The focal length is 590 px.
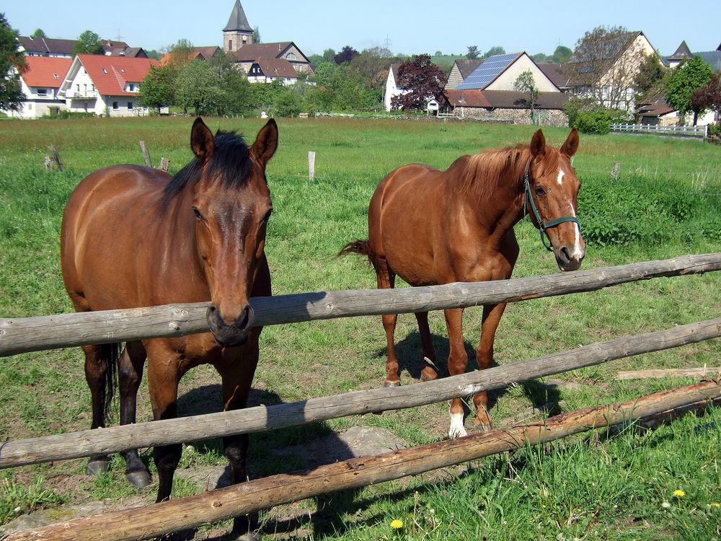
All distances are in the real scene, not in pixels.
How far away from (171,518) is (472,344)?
15.6ft

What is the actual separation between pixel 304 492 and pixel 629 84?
63026 millimetres

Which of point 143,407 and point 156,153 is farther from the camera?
point 156,153

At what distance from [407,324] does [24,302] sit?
15.9 ft

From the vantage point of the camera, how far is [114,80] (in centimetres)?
7744

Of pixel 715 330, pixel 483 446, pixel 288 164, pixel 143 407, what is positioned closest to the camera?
pixel 483 446

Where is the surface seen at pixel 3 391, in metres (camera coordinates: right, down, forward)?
(-3.24, 1.10, 5.40)

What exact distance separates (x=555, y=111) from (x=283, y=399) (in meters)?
71.8

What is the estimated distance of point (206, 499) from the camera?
9.23 feet

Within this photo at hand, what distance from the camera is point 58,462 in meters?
4.36

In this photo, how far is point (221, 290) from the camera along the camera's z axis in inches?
97.2

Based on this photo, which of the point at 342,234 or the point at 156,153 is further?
the point at 156,153

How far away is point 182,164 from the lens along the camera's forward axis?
22.6m

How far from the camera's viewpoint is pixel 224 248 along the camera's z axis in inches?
101

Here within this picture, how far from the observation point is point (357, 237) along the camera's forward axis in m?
10.8

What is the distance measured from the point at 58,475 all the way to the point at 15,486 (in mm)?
412

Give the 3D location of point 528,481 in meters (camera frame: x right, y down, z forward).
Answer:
(0.95, 1.19, 3.36)

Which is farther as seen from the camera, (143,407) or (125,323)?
(143,407)

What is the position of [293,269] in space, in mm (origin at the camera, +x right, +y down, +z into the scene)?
(-1033, -17, 9211)

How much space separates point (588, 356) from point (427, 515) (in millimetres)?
1530

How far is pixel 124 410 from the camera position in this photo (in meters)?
4.59

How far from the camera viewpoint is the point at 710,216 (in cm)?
1134

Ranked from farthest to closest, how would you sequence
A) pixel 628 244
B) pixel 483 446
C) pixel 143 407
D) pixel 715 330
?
pixel 628 244 → pixel 143 407 → pixel 715 330 → pixel 483 446
